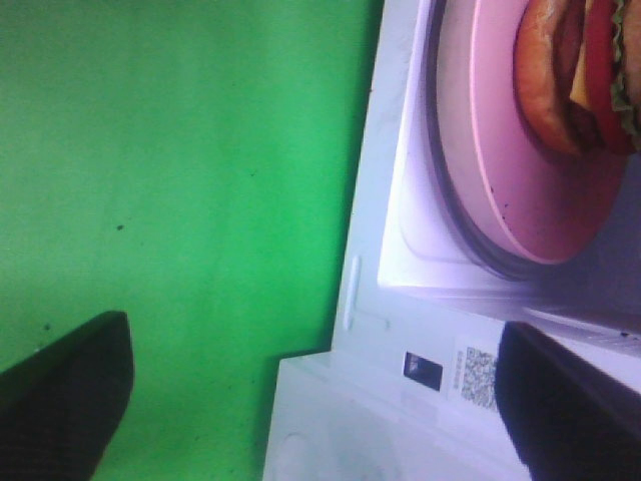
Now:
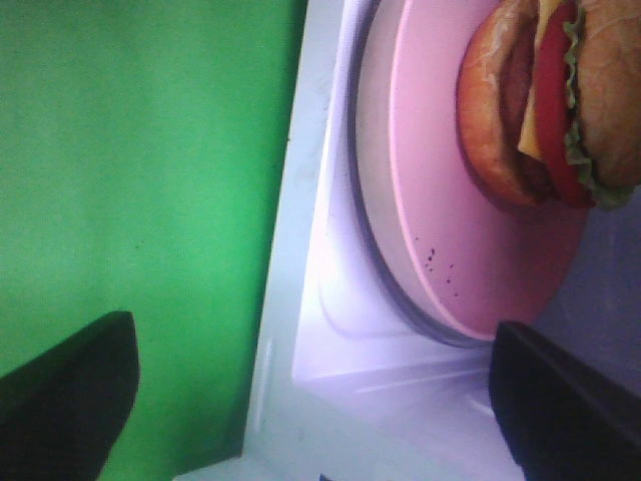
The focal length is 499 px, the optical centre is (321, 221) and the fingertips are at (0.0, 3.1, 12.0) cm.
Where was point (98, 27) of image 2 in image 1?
out of view
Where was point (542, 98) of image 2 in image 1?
[591, 53]
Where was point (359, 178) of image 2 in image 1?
[437, 119]
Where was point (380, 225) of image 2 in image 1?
[455, 157]
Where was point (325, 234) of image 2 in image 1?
[404, 169]
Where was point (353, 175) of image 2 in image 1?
[430, 118]
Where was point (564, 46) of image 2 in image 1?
[611, 9]
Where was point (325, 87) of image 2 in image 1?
[407, 44]
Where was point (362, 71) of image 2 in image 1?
[443, 24]
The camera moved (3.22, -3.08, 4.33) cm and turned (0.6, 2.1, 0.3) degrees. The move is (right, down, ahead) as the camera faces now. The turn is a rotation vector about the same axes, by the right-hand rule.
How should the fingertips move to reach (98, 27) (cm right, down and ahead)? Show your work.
Same point in image 1: out of view, so can't triangulate
Estimated depth ≈ 19.7 cm
Right of the camera = (x − centre x) × depth / focal length = (98 − 321) × 19.7 / 499 = -8.8 cm
Down from the camera = (y − centre y) × depth / focal length = (27 − 221) × 19.7 / 499 = -7.7 cm
Offset = (right, down, depth) − fingertips = (-8.8, -7.7, 19.7) − (0.0, 3.1, 12.0) = (-8.8, -10.8, 7.7) cm
Would closing now pinch that exact spot? no
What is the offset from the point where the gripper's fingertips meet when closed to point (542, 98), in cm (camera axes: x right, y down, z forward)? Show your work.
Same point in image 1: (591, 53)
Lens distortion: small
With the camera's turn undone = (591, 53) rotated by (-0.6, -2.1, -0.3) degrees = (566, 61)
Parallax in y = 61 − 98 = -37 px
Pixels from centre = 61 − 221 = -160 px
Depth = (focal length × move down − pixels from centre × move ahead) / parallax = (499 × (-3.08) − (-160) × 4.33) / (-37) = (-1536.92 − (-692.8)) / (-37) = -844.12 / (-37) = 22.8 cm
Right of the camera = (x − centre x) × depth / focal length = (542 − 321) × 22.8 / 499 = 10.1 cm
Down from the camera = (y − centre y) × depth / focal length = (98 − 221) × 22.8 / 499 = -5.6 cm
Offset = (right, down, depth) − fingertips = (10.1, -5.6, 22.8) − (0.0, 3.1, 12.0) = (10.1, -8.7, 10.8) cm
Would closing now pinch that exact spot? no
